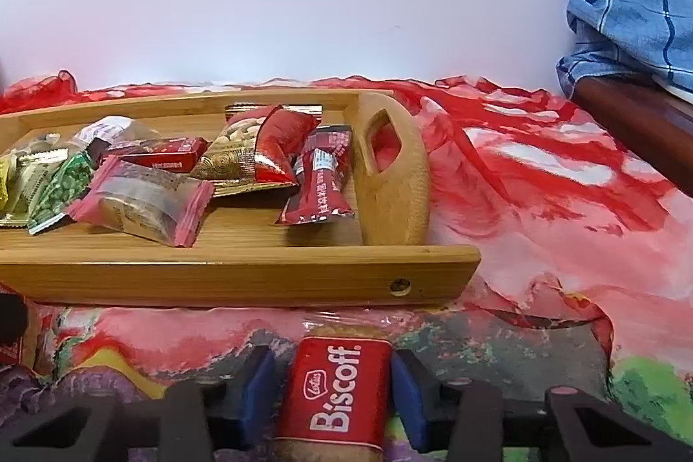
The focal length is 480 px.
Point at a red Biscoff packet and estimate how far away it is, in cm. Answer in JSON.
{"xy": [330, 426], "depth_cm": 12.1}
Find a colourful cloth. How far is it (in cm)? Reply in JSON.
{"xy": [603, 265], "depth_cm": 21.8}
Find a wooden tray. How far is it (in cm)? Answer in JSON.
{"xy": [374, 257], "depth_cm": 17.9}
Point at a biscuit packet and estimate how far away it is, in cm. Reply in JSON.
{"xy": [155, 205], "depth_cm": 21.4}
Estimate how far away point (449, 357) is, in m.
0.174
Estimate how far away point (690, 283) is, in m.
0.209
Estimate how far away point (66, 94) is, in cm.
64.3
